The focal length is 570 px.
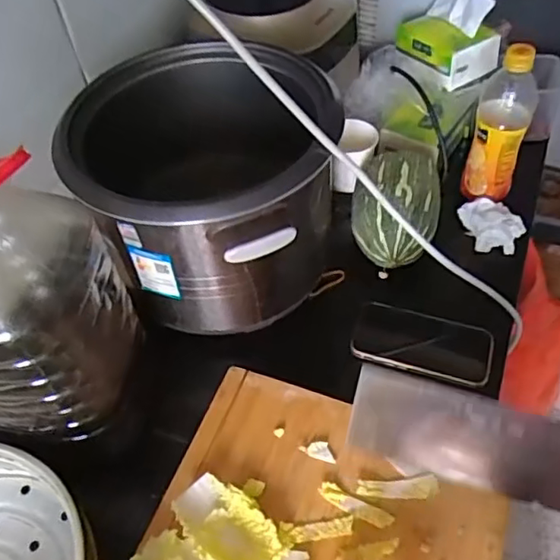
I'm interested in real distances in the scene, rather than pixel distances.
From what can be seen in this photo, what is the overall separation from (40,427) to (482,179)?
573mm

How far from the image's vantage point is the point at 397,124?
805 millimetres

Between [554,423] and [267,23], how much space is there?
55.1 centimetres

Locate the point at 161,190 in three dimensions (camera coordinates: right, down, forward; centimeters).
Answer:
(-14.0, -10.6, 68.3)

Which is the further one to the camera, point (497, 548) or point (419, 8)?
point (419, 8)

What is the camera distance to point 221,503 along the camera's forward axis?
0.517 m

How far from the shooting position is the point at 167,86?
0.648 meters

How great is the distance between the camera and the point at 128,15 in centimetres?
76.9

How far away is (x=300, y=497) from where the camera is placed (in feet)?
1.749

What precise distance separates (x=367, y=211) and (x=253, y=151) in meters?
0.174

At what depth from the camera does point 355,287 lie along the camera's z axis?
71.4cm

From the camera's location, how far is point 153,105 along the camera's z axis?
660mm

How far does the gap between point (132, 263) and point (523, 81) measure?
46.9cm

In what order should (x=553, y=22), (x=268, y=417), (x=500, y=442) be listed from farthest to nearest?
1. (x=553, y=22)
2. (x=268, y=417)
3. (x=500, y=442)

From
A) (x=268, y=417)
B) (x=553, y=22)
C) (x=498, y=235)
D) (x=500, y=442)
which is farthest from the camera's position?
(x=553, y=22)

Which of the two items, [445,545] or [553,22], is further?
[553,22]

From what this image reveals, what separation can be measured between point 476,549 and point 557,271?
109.2 centimetres

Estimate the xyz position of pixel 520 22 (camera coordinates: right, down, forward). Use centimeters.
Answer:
(51.3, -55.0, 122.7)

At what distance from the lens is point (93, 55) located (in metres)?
0.811

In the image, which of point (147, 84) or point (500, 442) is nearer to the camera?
point (500, 442)

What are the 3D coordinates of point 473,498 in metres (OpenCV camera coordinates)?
(0.172, 0.194, 0.506)

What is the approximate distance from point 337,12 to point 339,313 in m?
0.392

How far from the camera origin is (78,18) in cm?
76.6
